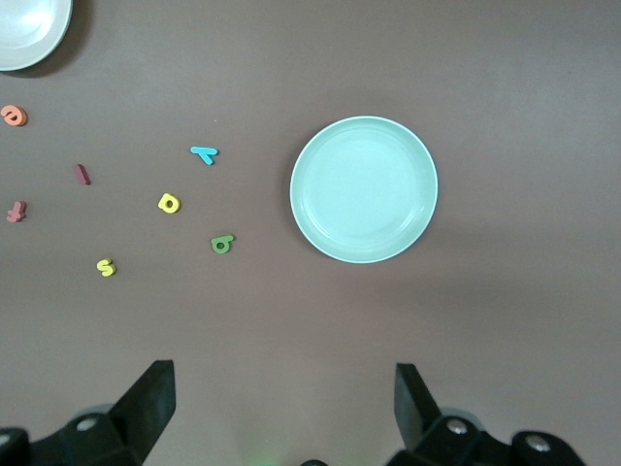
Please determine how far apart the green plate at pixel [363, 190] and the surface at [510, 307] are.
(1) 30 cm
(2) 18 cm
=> (1)
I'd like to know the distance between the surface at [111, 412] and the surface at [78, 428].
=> 1 cm
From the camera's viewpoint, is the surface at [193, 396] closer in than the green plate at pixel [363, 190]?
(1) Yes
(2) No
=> (2)
